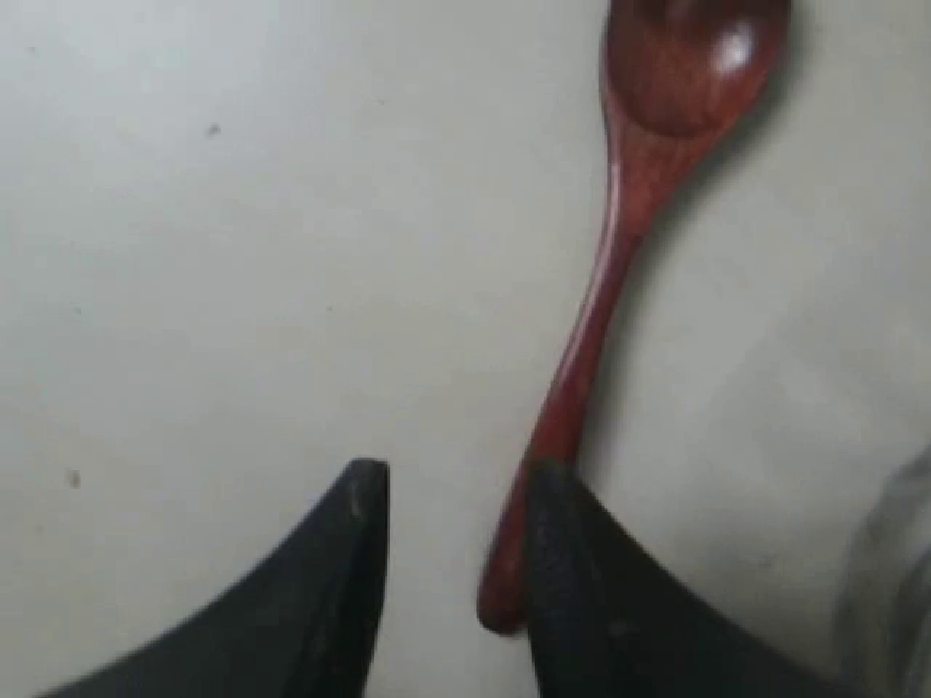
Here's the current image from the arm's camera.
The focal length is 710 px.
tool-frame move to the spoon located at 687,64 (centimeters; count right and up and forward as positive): [+5.3, +6.9, +7.4]
